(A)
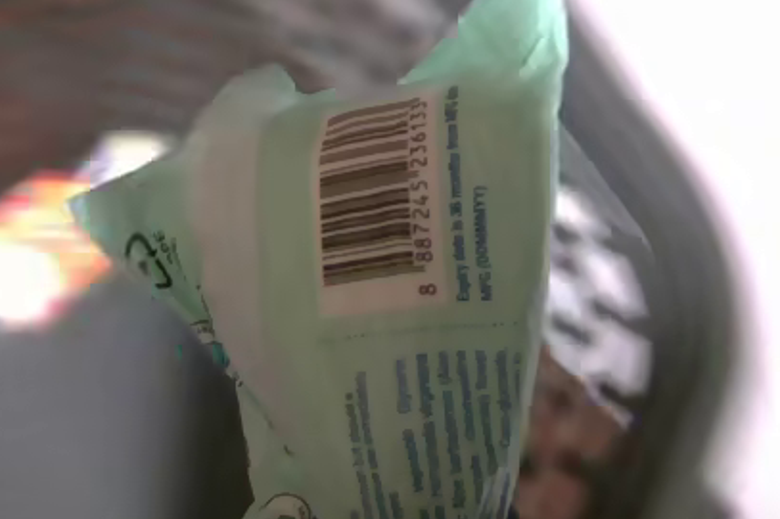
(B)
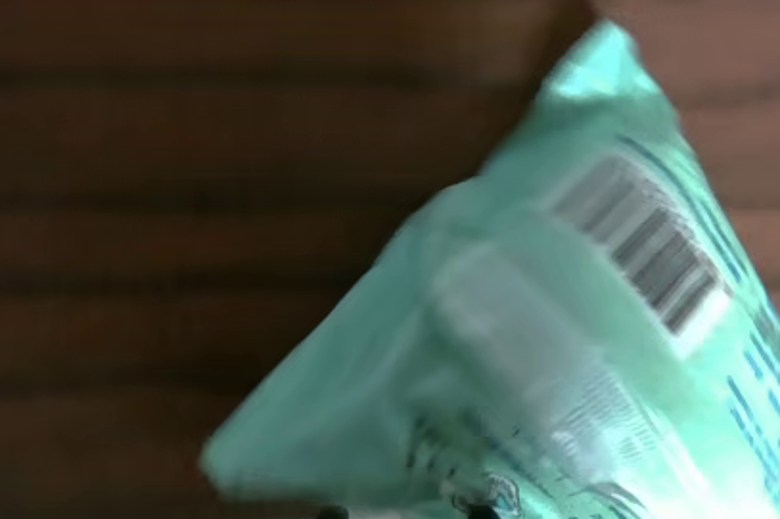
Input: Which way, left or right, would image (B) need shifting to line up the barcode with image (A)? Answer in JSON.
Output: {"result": "left"}
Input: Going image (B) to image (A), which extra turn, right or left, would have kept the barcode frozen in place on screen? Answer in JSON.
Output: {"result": "left"}
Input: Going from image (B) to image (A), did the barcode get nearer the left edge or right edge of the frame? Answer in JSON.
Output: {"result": "left edge"}
